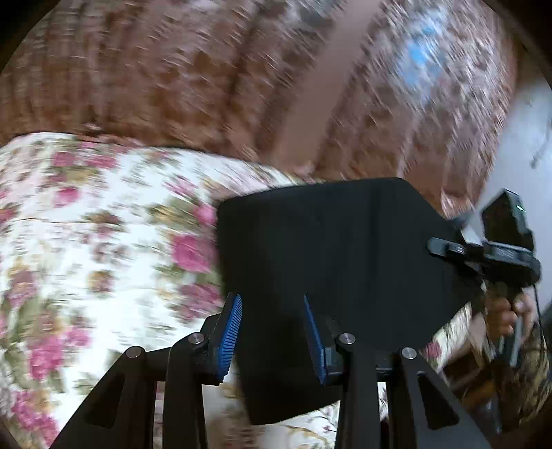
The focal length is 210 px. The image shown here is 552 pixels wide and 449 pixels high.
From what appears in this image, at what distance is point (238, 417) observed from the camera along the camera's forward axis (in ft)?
0.46

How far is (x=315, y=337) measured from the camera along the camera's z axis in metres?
0.09

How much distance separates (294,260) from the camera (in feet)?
0.63

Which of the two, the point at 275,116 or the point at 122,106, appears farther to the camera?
the point at 275,116

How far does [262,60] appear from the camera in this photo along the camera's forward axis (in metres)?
0.32

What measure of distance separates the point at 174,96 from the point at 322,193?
372 millimetres

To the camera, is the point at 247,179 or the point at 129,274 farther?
the point at 247,179

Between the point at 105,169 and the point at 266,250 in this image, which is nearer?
the point at 266,250

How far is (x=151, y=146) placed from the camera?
0.41 metres

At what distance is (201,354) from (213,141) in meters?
0.52

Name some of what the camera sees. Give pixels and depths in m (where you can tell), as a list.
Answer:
- black pants (331, 263): 0.193 m
- floral bedsheet (86, 225)
- brown patterned blanket (207, 76): 0.323 m

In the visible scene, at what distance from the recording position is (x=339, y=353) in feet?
0.24

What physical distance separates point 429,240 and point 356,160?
529 mm

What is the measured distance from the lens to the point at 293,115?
0.45 metres

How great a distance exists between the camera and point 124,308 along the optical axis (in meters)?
0.17

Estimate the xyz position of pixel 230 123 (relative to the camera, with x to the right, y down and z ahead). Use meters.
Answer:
(-0.100, -0.283, 0.451)

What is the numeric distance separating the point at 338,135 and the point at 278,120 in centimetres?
17.9

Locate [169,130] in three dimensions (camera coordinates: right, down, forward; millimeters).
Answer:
(-235, -254, 402)
